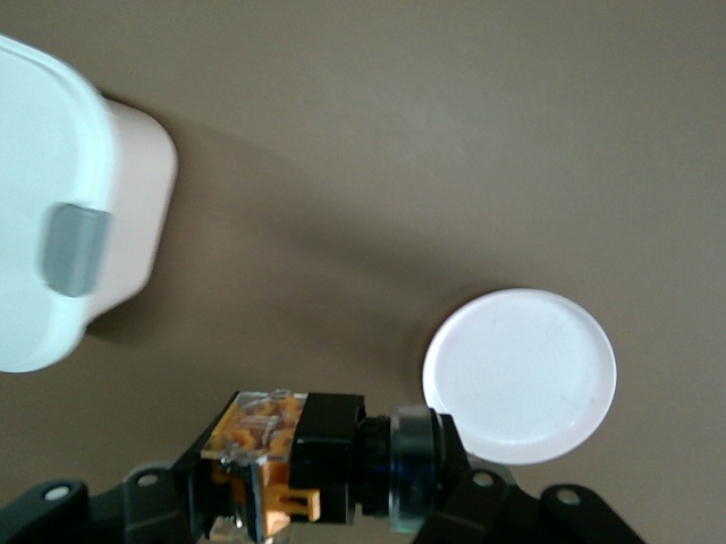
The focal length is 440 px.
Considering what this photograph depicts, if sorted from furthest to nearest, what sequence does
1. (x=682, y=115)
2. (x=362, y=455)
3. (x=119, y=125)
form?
(x=682, y=115)
(x=119, y=125)
(x=362, y=455)

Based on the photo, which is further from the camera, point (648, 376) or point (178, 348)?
point (178, 348)

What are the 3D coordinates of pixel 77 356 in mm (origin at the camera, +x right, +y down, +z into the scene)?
(-332, 95, 501)

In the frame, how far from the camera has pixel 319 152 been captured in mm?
424

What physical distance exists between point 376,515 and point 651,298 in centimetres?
40.4

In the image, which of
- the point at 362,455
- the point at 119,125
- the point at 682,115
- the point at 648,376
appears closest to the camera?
the point at 362,455

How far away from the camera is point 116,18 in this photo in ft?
1.375

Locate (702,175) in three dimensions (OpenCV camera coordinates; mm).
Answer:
(302, -89, 390)

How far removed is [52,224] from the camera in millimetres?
300

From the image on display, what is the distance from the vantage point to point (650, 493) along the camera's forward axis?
45.8 cm

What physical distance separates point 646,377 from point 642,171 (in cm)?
20.2

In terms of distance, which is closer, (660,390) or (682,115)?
(682,115)

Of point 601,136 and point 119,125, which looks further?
point 601,136

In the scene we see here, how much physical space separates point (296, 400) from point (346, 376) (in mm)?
336

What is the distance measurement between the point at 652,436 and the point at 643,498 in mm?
71

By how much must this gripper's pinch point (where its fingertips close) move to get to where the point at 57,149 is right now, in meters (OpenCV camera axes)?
(-0.195, -0.143, 0.126)

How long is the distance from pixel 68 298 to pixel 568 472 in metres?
0.494

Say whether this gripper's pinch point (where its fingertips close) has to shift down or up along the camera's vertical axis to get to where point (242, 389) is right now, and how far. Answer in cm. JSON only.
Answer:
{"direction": "down", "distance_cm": 6.8}

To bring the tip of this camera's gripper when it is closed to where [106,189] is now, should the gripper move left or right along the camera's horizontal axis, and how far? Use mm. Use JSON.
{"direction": "left", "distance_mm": 169}

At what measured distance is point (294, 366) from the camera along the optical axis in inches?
18.61

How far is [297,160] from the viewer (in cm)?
42.7

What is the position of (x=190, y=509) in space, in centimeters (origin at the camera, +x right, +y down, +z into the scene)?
(-4.6, 6.2, 11.5)

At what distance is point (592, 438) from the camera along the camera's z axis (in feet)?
1.484

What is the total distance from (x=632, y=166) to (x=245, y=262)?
381mm

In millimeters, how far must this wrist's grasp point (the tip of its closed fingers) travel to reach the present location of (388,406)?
318

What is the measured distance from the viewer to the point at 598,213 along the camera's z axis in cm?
40.7

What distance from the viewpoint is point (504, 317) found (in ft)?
1.421
